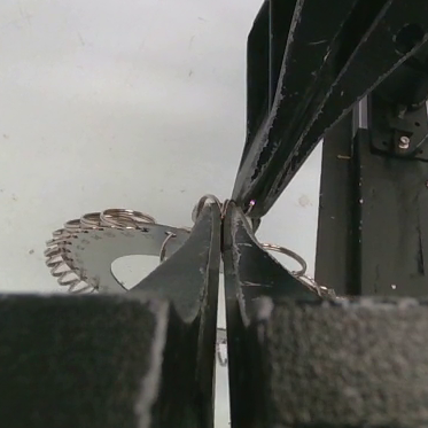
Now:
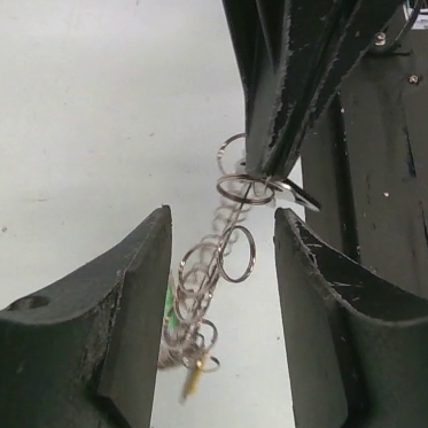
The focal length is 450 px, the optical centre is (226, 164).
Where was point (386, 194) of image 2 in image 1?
[393, 286]
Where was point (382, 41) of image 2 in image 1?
[406, 145]
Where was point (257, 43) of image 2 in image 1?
moved
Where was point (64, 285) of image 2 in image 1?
on the gripper
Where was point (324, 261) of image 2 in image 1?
on the gripper
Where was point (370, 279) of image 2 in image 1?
on the gripper
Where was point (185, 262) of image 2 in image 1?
hidden
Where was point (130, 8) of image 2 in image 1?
[183, 77]
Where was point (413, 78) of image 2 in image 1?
out of view
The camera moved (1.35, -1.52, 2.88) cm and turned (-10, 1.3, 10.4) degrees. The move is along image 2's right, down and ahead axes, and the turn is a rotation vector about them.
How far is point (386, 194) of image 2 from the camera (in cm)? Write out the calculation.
Match in image 1: (393, 286)
Lens distortion: small
Without the rotation = (393, 286) rotated by (10, -1.3, -10.4) degrees = (389, 175)
Parallax in y = 175 - 194 = -19 px
Pixels from centre = 175 - 164 = 11 px
Depth = (focal length * move down - pixels from centre * move ahead) / parallax = (450 * (-1.52) - 11 * 2.88) / (-19) = (-684 - 31.68) / (-19) = -715.68 / (-19) = 37.7 cm
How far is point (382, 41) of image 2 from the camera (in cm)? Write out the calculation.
Match in image 1: (406, 145)
Lens distortion: small
Without the rotation = (406, 145) rotated by (10, -1.3, -10.4) degrees = (386, 34)
Parallax in y = 34 - 41 = -7 px, too small to triangulate
Depth: about 45.3 cm
